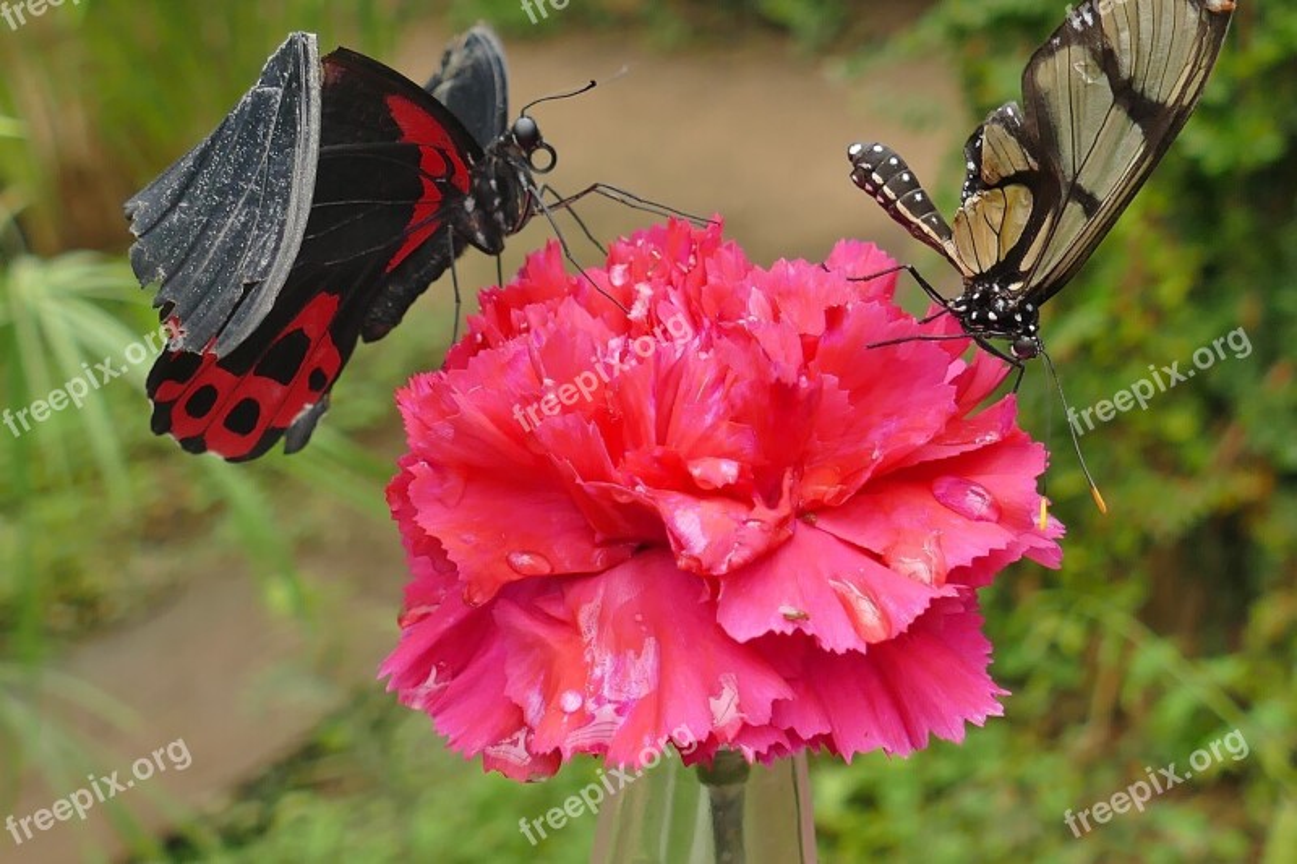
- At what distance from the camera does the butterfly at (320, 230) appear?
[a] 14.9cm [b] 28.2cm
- b
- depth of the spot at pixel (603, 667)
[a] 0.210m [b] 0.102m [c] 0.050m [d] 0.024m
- a
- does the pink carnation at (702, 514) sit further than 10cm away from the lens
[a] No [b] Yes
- b
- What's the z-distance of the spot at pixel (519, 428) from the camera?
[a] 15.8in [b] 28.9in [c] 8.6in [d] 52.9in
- c
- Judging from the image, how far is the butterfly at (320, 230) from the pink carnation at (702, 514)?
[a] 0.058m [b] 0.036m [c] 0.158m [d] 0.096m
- d
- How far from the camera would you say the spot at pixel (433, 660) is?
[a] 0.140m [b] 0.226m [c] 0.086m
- b
